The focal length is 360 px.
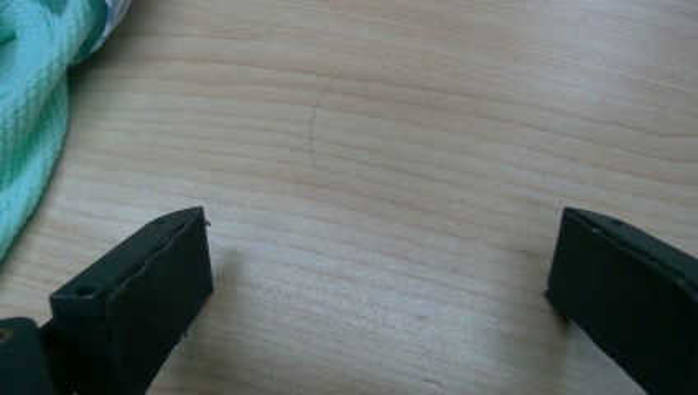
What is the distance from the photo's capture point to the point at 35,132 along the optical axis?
11.1 centimetres

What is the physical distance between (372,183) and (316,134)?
0.03m

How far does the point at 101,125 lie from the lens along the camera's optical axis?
0.12m

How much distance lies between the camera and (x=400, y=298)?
0.09 meters

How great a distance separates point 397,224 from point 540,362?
0.160ft

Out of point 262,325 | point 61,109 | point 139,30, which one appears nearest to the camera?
point 262,325

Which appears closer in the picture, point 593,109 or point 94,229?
point 94,229

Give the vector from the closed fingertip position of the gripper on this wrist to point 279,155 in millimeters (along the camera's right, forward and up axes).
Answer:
(-31, 2, 20)

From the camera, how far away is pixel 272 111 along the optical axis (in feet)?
0.40

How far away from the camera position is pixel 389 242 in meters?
0.10

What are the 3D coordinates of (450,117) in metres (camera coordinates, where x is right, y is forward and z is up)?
(0.034, 0.121, 0.027)

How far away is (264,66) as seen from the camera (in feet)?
0.43

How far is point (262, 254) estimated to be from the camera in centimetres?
9.9

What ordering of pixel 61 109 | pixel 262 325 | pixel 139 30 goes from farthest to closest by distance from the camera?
pixel 139 30 → pixel 61 109 → pixel 262 325

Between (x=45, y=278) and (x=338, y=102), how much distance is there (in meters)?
0.10

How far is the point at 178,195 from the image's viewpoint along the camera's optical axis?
0.352 ft

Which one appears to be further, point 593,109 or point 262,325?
point 593,109

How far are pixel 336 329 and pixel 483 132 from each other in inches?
3.06

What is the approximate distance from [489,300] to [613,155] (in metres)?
0.07

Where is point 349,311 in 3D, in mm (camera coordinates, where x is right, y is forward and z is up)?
(0, 92, -29)

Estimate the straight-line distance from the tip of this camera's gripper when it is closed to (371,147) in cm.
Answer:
2.3

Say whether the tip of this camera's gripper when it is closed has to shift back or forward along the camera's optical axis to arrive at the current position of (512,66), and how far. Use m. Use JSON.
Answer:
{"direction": "forward", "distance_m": 0.019}

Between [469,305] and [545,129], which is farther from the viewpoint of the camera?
[545,129]

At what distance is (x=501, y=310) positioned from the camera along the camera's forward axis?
9.2 cm

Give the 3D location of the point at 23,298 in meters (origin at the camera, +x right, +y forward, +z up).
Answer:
(-0.085, 0.093, -0.027)

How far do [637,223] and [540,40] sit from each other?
0.255ft

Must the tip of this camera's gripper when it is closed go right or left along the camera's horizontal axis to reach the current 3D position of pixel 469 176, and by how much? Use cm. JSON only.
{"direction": "right", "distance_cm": 2.9}
